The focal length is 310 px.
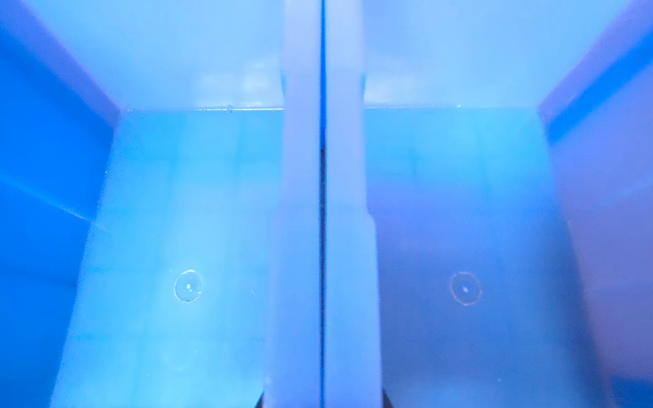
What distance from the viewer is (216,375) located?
0.502 ft

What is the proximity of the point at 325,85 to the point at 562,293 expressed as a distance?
0.168 meters

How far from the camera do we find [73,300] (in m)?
0.160

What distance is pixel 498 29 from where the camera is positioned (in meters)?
0.160

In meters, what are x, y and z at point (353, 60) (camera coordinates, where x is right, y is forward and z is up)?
(0.007, 0.082, 0.034)

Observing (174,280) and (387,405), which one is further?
(174,280)

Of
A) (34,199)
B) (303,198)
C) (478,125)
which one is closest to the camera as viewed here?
(303,198)

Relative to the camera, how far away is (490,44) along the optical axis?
0.549 ft

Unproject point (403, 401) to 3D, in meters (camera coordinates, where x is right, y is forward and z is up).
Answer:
(0.037, 0.147, -0.089)

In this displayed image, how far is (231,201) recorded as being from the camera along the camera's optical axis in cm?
18.5

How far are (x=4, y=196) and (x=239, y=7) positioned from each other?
0.127m

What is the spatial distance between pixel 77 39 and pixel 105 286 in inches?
4.68

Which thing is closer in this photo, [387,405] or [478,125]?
[387,405]

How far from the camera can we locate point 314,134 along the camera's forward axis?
0.245 feet

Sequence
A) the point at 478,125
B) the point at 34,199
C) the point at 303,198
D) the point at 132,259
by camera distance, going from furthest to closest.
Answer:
the point at 478,125 > the point at 132,259 > the point at 34,199 > the point at 303,198

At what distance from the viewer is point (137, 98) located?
0.634ft

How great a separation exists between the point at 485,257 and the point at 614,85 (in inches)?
3.86

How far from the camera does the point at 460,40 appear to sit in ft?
0.544

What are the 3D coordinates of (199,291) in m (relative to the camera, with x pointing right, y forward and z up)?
(-0.070, 0.167, -0.045)

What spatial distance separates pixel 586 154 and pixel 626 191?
2.8cm

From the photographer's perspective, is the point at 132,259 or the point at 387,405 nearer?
the point at 387,405

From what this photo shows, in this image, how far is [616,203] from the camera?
0.154 metres

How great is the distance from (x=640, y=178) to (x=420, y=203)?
0.095 meters
